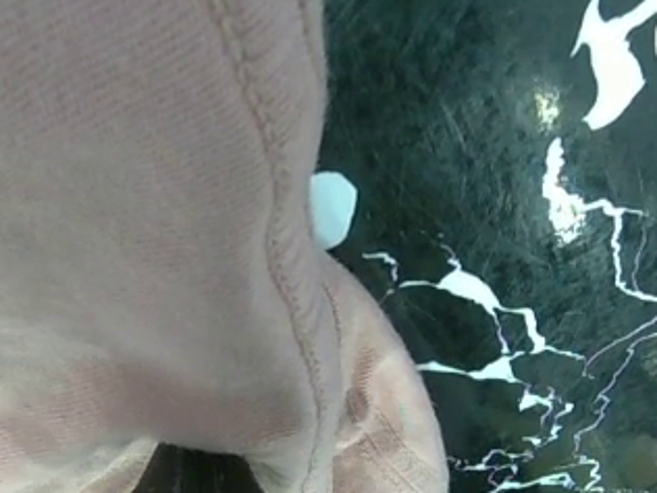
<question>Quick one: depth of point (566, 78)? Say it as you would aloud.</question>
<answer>Five inches.</answer>
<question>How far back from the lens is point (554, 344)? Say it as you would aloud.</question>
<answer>Seven inches.</answer>
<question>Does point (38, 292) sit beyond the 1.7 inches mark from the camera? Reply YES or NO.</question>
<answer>YES.</answer>
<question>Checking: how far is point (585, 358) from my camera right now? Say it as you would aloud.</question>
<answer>Seven inches.</answer>
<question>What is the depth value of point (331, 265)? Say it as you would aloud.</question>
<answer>Five inches.</answer>
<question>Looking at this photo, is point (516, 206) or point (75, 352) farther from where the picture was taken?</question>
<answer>Point (516, 206).</answer>
